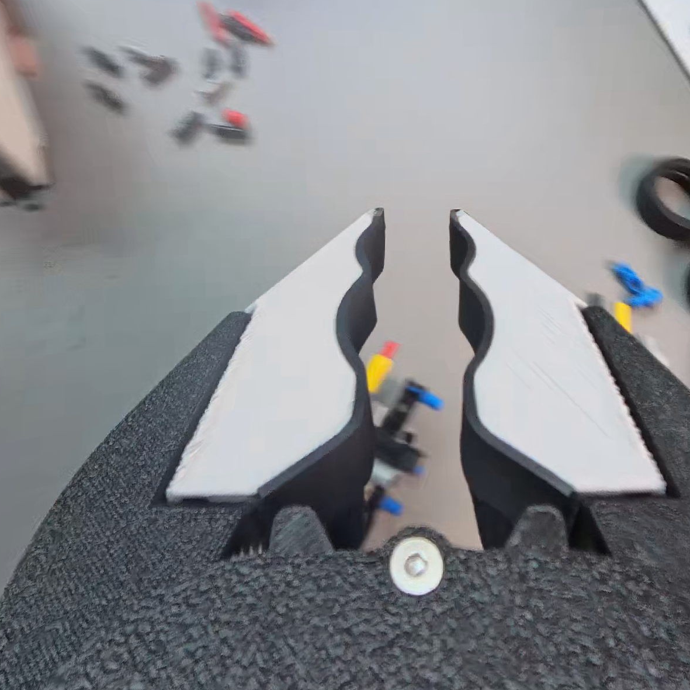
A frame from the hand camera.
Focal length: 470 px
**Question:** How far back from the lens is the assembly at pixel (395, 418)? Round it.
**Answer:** About 18 cm

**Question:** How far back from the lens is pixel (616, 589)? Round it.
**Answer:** About 5 cm

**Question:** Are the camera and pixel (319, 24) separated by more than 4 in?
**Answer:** Yes

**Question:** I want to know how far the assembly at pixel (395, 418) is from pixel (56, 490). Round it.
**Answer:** About 13 cm

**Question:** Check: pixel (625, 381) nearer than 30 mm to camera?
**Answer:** No

